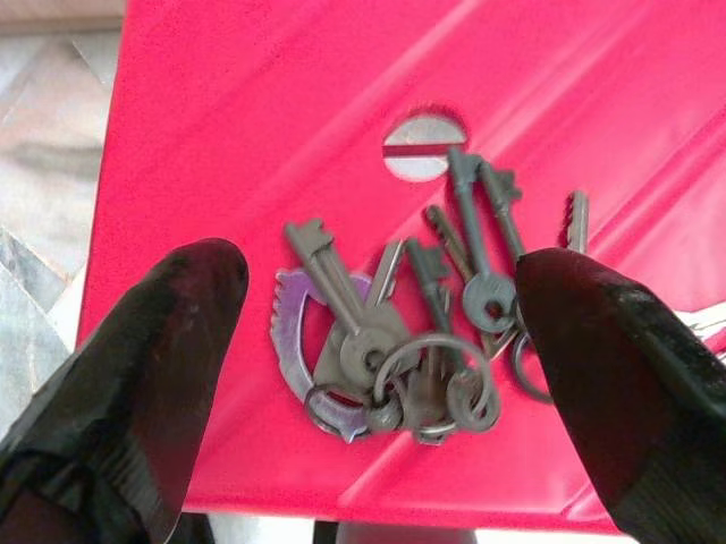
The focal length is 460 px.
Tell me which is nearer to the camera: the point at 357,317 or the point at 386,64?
the point at 357,317

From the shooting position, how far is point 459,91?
166 mm

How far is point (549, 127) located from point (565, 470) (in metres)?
0.11

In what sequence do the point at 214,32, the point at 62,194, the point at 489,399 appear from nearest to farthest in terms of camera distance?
the point at 489,399, the point at 214,32, the point at 62,194

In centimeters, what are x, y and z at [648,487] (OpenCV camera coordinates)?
(3.8, 3.0, 6.1)

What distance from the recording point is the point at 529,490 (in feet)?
0.45

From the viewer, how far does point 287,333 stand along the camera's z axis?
0.15 m

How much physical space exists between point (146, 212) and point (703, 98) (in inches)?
7.81

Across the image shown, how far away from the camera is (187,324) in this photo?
0.221 ft

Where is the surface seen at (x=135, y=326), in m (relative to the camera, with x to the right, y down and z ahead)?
(-0.031, 0.009, 0.063)

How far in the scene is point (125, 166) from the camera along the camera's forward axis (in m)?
0.17

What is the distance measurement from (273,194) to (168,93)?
62 mm

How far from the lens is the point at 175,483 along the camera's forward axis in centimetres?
6.5

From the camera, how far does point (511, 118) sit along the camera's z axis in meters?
0.16

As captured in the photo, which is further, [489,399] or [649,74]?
[649,74]

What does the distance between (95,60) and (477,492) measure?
857 millimetres

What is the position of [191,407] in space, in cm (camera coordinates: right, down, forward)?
(-2.6, 2.2, 6.9)

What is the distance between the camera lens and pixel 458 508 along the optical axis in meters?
0.14

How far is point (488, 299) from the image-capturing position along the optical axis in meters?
0.14

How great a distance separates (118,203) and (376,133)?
0.324 ft

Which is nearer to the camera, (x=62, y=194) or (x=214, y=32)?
(x=214, y=32)

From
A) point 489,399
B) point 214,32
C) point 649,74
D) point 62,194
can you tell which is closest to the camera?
point 489,399

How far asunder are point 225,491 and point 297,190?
10.2 centimetres
